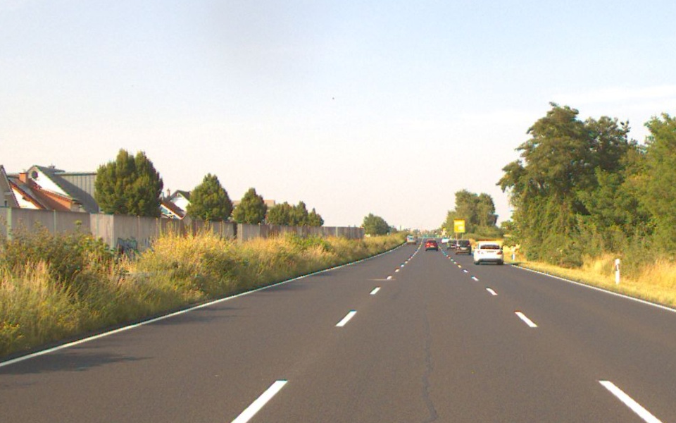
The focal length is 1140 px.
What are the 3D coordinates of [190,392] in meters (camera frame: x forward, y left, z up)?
(11.62, 1.48, -1.73)

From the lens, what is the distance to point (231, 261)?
114 feet

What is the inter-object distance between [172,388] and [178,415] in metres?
1.88

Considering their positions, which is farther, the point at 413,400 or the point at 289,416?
the point at 413,400

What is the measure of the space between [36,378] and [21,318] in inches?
157

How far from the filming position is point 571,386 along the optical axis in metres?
11.8

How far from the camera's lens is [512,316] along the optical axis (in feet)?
73.9

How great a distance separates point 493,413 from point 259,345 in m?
7.04

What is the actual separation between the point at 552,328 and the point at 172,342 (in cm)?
663

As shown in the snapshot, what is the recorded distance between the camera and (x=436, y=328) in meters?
19.4

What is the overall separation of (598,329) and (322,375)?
7.94 meters

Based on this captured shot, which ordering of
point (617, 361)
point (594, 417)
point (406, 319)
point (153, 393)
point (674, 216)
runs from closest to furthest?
point (594, 417) → point (153, 393) → point (617, 361) → point (406, 319) → point (674, 216)

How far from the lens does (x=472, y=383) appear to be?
12.1 m

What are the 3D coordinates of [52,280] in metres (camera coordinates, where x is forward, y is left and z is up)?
(19.99, 4.85, -1.13)

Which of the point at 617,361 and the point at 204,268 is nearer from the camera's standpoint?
the point at 617,361

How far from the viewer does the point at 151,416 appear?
1006 centimetres

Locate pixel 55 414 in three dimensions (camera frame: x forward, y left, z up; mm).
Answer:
(10326, 2486, -1711)

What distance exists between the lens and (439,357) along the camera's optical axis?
14.8 m

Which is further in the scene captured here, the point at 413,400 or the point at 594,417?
the point at 413,400

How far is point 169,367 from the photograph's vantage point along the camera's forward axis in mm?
13695

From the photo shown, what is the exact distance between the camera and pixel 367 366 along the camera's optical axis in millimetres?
13812

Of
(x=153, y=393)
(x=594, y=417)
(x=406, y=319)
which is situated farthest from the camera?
(x=406, y=319)

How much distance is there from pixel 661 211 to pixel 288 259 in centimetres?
2797
